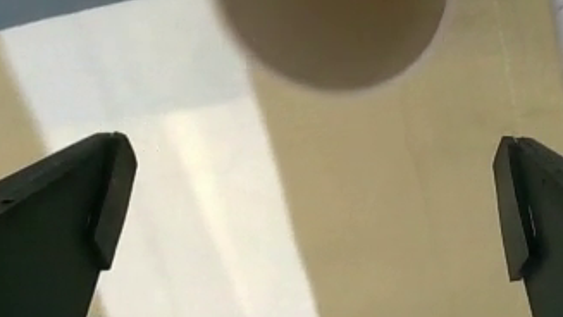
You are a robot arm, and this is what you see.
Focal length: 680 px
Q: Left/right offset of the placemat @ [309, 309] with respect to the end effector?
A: left by 1 cm
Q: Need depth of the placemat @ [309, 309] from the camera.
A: 37 cm
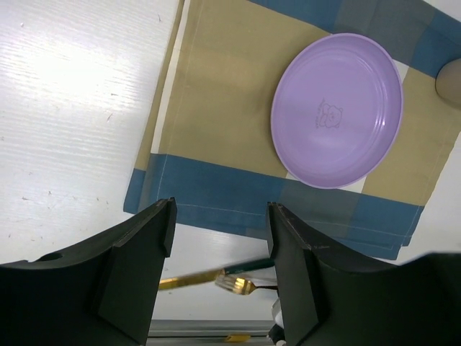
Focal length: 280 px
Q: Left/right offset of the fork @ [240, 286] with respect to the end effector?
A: right by 2 cm
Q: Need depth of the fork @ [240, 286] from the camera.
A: 43 cm
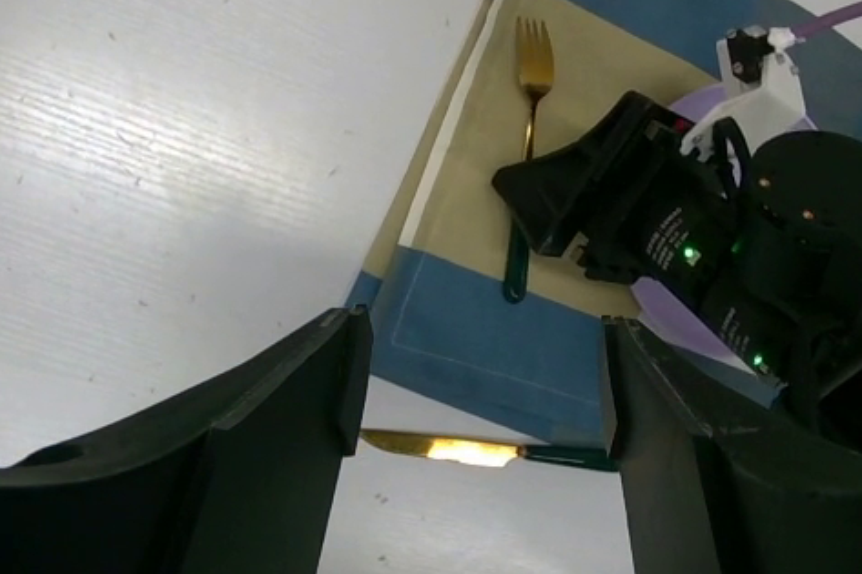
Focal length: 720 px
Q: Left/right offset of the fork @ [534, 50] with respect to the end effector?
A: right by 2 cm
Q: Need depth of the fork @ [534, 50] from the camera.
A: 47 cm
